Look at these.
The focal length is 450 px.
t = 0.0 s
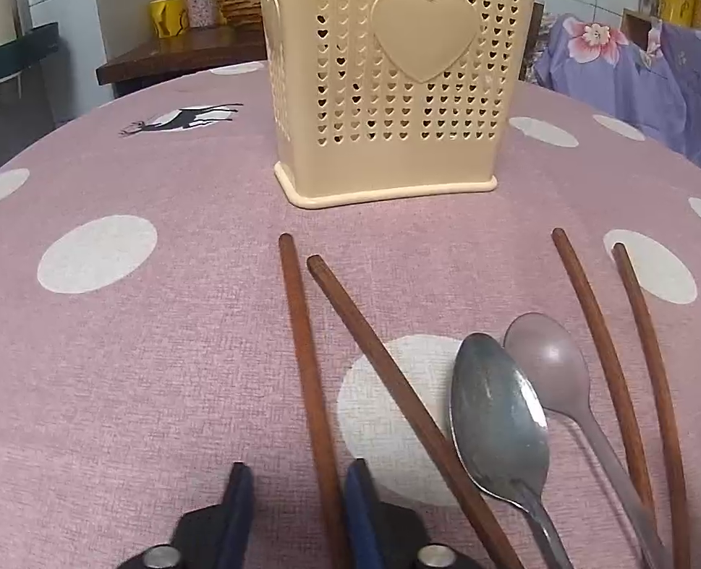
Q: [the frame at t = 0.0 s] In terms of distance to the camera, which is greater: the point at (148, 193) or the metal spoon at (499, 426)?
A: the point at (148, 193)
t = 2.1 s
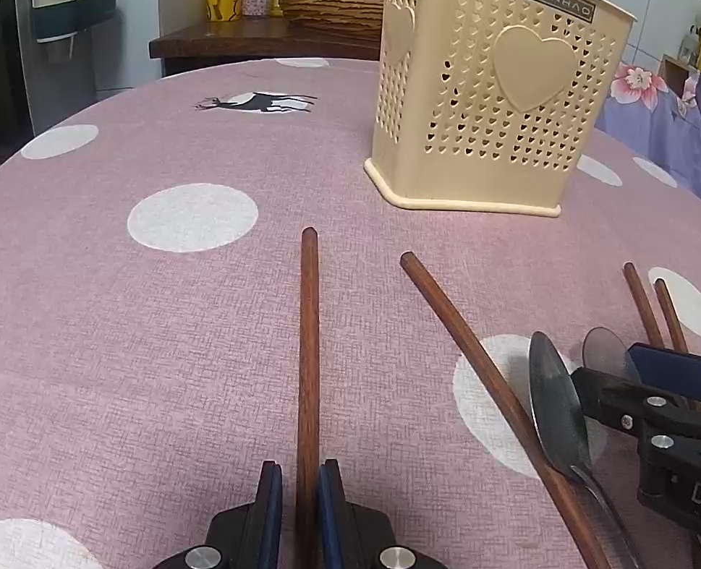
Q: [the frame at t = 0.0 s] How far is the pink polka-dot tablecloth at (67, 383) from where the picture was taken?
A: 14.3 centimetres
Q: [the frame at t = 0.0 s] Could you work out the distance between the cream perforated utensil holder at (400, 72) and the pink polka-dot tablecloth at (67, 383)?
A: 20.3 centimetres
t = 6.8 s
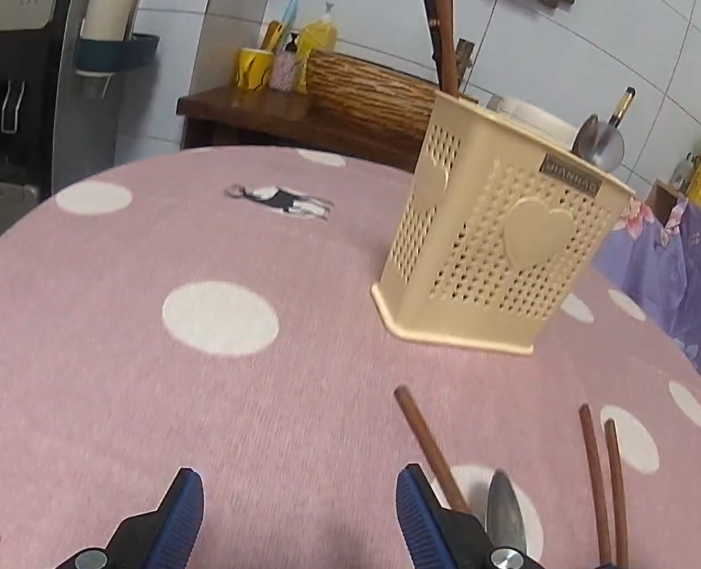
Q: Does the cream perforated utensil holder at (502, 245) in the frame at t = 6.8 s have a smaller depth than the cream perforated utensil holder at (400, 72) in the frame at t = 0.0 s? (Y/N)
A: N
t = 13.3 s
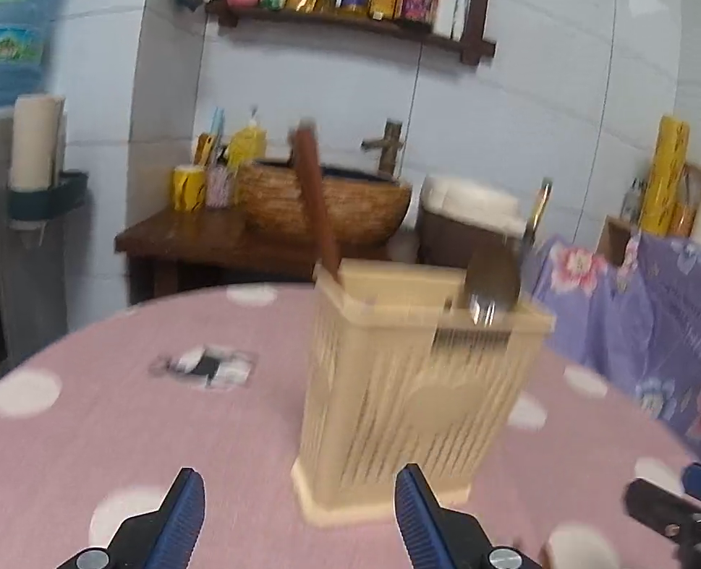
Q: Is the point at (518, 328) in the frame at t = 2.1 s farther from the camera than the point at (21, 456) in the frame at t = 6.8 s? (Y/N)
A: Y
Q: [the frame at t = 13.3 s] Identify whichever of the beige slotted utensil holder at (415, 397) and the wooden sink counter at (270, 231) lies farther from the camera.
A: the wooden sink counter
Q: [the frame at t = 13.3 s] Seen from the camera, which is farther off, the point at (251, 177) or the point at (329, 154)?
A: the point at (329, 154)
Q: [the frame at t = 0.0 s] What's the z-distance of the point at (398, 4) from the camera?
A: 17.5 centimetres
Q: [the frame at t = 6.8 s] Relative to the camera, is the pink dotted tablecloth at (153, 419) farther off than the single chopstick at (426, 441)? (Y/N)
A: N
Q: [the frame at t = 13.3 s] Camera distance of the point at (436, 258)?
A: 83.6 centimetres
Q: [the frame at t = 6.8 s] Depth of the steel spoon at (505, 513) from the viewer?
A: 17.7 centimetres
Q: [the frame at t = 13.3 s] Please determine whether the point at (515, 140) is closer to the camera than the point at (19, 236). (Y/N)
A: N
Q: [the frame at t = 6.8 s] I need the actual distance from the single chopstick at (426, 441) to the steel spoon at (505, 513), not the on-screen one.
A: 5.8 centimetres
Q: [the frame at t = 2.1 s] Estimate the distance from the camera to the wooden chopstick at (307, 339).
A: 16.5 centimetres
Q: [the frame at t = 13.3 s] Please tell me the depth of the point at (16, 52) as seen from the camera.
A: 55.5 centimetres
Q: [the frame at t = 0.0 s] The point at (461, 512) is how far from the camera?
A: 11.6 centimetres
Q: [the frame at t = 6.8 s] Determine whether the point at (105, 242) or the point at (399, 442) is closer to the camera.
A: the point at (399, 442)
